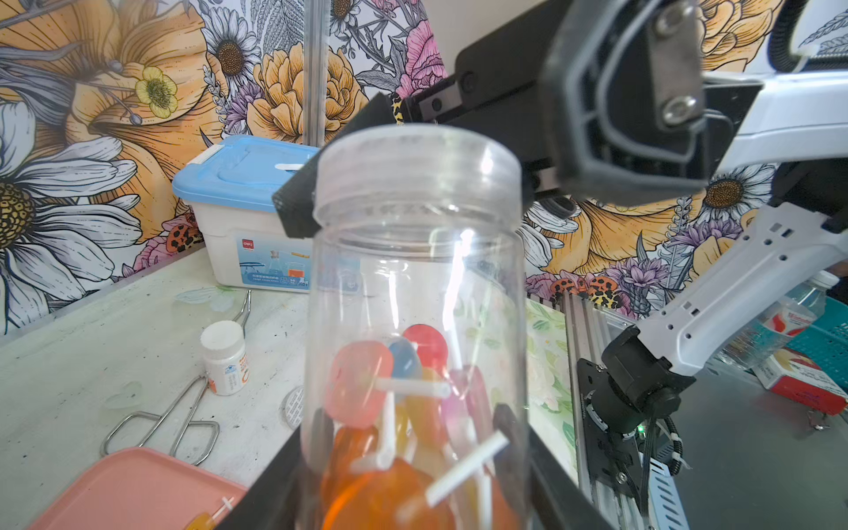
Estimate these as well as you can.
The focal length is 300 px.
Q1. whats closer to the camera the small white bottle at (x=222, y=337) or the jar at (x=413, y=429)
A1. The jar

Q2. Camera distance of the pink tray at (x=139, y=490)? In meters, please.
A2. 0.284 m

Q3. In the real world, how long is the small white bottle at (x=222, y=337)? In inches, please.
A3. 3.5 in

